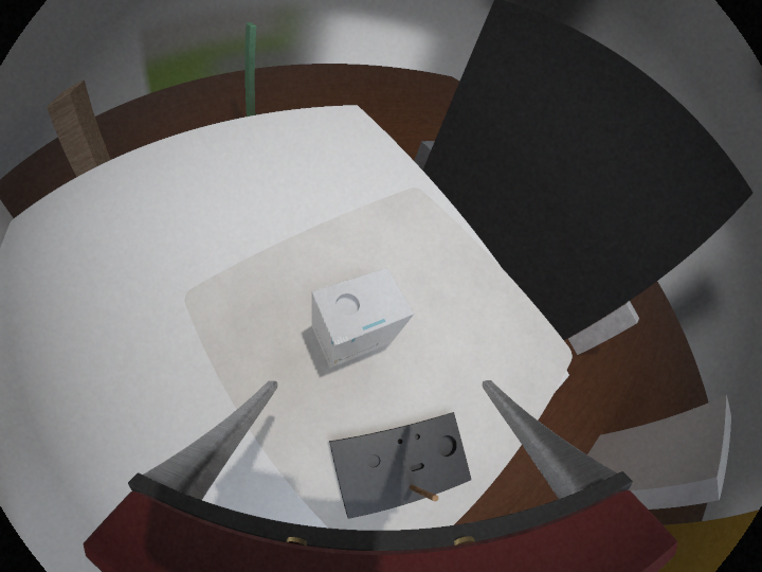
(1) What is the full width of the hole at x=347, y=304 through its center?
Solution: 17 mm
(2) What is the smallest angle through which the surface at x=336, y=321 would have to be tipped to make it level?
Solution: 0°
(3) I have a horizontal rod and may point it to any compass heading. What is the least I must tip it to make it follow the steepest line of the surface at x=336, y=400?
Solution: 0°
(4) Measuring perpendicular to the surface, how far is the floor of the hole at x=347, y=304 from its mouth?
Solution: 6 mm
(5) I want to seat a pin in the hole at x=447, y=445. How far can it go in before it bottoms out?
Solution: 8 mm
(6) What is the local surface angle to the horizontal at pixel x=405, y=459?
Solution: 0°
